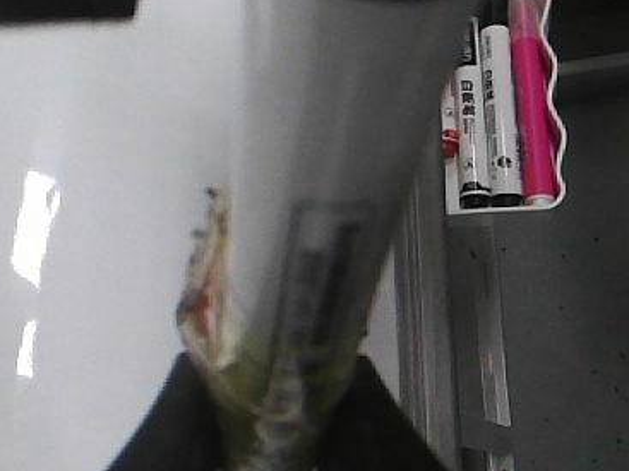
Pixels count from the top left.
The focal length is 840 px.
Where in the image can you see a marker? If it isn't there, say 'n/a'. 328,194
